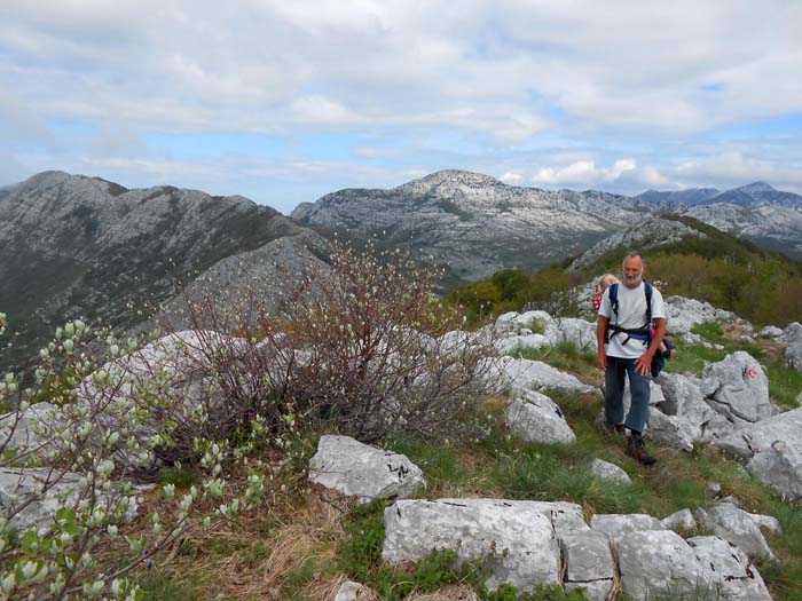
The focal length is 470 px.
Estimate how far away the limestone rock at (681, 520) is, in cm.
504.3
